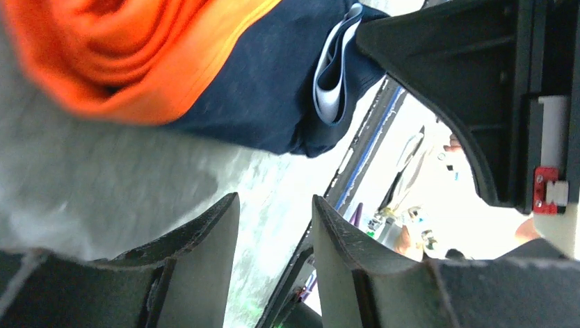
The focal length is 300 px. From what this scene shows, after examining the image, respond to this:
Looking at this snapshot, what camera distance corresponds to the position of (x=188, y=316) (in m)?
0.070

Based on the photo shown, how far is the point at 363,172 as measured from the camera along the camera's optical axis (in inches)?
16.39

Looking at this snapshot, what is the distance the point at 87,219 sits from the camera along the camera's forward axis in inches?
3.90

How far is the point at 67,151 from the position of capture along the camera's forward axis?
84 mm

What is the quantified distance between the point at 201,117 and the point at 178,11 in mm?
37

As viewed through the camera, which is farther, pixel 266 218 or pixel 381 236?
pixel 381 236

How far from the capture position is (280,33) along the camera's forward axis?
119 millimetres

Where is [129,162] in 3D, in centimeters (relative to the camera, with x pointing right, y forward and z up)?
(-5.5, 10.3, 0.0)

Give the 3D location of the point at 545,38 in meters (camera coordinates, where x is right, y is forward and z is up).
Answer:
(0.108, 0.126, 0.053)

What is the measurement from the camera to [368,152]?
38.7 centimetres

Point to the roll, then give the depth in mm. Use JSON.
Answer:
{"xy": [202, 74], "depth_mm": 81}

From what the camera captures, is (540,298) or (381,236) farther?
(381,236)

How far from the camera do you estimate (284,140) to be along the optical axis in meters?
0.166

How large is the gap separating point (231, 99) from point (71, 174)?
5.6 cm

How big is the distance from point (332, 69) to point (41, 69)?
124 mm

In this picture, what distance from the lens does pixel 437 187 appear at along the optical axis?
3.611 ft

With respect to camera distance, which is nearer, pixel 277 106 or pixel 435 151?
pixel 277 106

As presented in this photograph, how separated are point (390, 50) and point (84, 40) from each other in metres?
0.147
